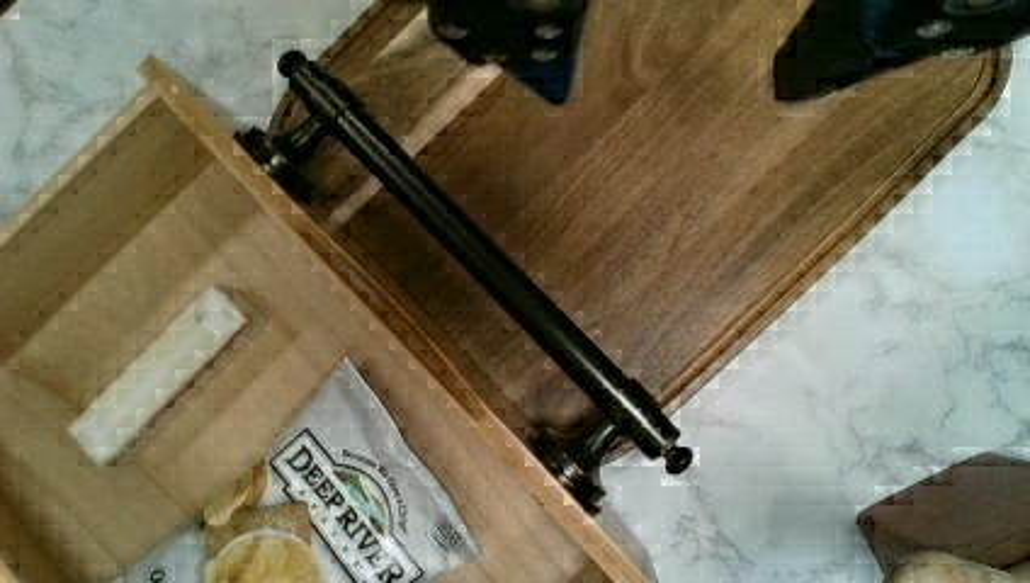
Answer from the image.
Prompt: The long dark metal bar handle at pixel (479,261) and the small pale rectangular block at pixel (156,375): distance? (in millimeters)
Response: Approximately 194 mm.

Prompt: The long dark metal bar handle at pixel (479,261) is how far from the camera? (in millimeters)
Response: 384 mm.

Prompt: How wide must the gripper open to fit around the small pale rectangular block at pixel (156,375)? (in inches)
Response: Maybe 1.2 in.

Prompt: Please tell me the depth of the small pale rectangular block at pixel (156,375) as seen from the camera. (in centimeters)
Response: That's 41.7 cm.

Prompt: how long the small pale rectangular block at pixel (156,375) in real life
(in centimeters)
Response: 11.8 cm.

